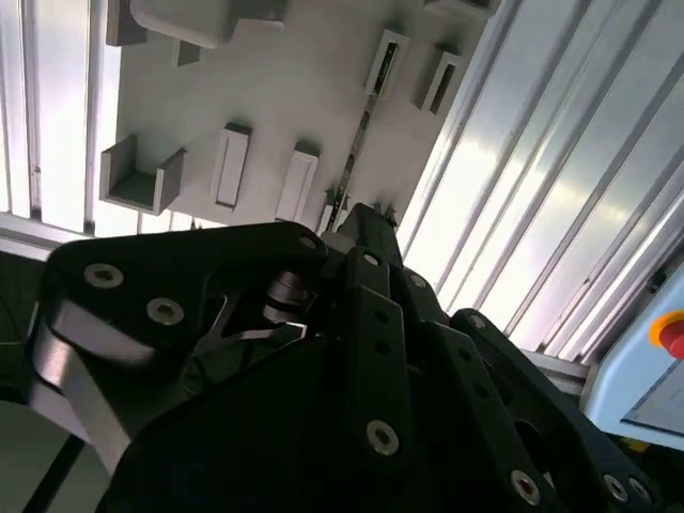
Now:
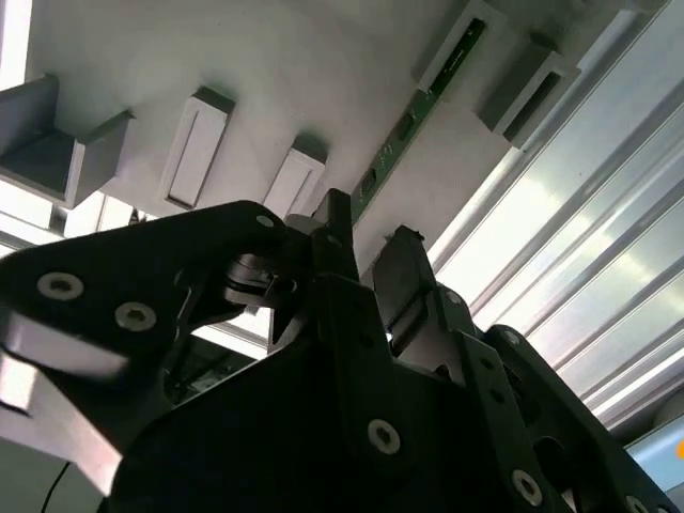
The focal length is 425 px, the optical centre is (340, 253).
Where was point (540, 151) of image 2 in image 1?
[468, 119]
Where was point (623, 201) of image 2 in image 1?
[541, 144]
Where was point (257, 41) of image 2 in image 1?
[259, 85]
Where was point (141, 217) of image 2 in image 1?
[197, 225]
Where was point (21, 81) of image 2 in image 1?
[114, 142]
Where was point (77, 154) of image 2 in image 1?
[159, 176]
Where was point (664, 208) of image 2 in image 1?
[573, 144]
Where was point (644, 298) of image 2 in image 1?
[586, 217]
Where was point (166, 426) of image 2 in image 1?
on the gripper
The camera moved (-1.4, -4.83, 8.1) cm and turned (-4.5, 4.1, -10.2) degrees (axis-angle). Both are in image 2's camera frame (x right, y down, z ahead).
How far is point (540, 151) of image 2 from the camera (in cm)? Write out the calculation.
Match in image 1: (468, 119)
Lens distortion: small
Without the rotation = (468, 119) rotated by (4.5, -4.1, 10.2) degrees = (463, 107)
Parallax in x = 463 − 540 = -77 px
Pixels from centre = 463 − 340 = 123 px
Depth = (focal length × move right − pixels from centre × move ahead) / parallax = (425 × (-1.4) − 123 × 8.1) / (-77) = (-595 − 996.3) / (-77) = -1591.3 / (-77) = 20.7 cm
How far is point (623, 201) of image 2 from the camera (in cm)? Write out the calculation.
Match in image 1: (541, 144)
Lens distortion: small
Without the rotation = (541, 144) rotated by (4.5, -4.1, 10.2) degrees = (527, 147)
Parallax in x = 527 − 623 = -96 px
Pixels from centre = 527 − 340 = 187 px
Depth = (focal length × move right − pixels from centre × move ahead) / parallax = (425 × (-1.4) − 187 × 8.1) / (-96) = (-595 − 1514.7) / (-96) = -2109.7 / (-96) = 22.0 cm
